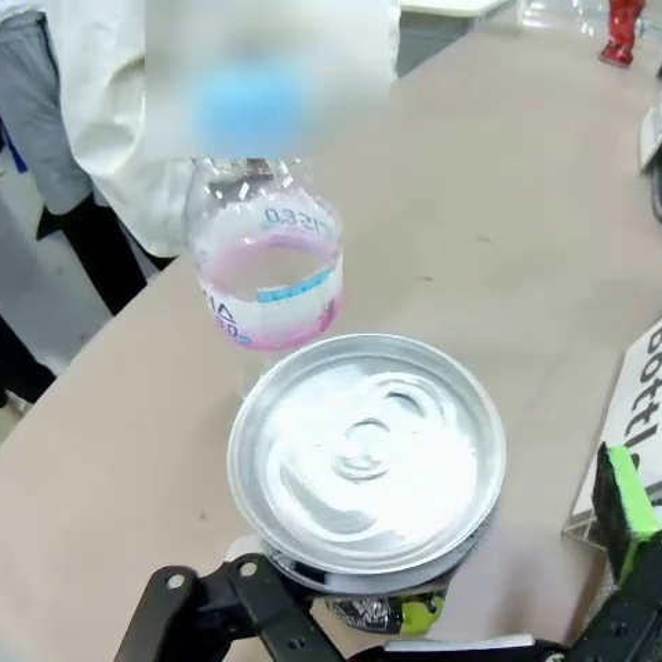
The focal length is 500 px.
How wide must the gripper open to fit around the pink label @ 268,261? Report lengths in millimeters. 50
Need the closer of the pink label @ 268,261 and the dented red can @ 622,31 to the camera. pink label
